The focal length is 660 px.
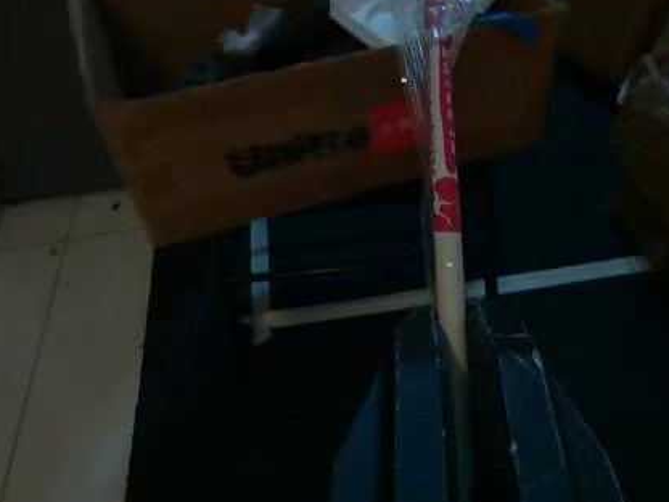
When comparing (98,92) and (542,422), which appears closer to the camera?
(542,422)

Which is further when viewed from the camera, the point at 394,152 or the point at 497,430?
the point at 394,152

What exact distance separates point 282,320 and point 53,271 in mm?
439

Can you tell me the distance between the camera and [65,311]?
3.797 ft

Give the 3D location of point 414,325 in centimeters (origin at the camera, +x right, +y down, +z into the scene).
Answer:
(1.1, 1.0, 8.7)

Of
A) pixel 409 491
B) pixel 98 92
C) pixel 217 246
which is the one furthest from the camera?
pixel 217 246

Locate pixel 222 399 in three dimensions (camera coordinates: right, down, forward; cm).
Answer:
(-16.2, 21.9, 100.2)

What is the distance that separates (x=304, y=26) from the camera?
2.284 ft

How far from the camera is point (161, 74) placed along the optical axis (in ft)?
2.85

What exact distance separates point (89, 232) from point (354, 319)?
54.7cm

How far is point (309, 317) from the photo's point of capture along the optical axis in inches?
42.67

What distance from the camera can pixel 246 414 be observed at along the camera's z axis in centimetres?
98.0

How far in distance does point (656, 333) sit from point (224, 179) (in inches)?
27.77

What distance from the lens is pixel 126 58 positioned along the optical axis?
83.0cm

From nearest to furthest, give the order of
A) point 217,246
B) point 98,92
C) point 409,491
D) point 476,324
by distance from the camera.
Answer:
1. point 409,491
2. point 476,324
3. point 98,92
4. point 217,246

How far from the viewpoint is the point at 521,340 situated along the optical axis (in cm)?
8.4

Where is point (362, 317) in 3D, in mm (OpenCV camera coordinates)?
(47, 107, 1070)

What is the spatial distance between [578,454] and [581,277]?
106.4cm

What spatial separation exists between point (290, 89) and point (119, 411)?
0.63m

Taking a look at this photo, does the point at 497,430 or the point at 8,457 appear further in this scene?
the point at 8,457

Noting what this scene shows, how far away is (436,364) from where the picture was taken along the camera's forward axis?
8.0 centimetres

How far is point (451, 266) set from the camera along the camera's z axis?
10.3 cm

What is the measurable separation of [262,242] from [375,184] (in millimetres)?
532
